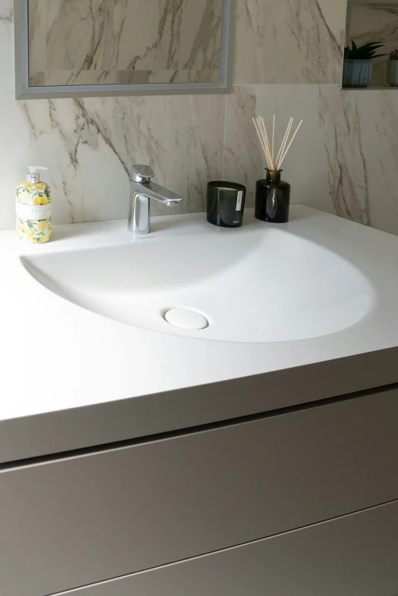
- What would you say the width of the black glass diffuser bottle @ 272,198 is?
- 0.07 m
- larger object among the soap dispenser bottle @ 33,208 and the bathroom sink?
- The bathroom sink
- How wide is the black ceramic cup, for grasping purposes?
- 0.09 m
- If I'm looking through this camera, how far away is the soap dispenser bottle @ 33,208?
- 1.81 m
- Longest visible extent of the black glass diffuser bottle @ 272,198?
- 0.11 m
- Report the longest visible dimension of the sink drain cover.
- 0.08 m
- gripper aperture needed for the soap dispenser bottle @ 33,208?
- 0.06 m
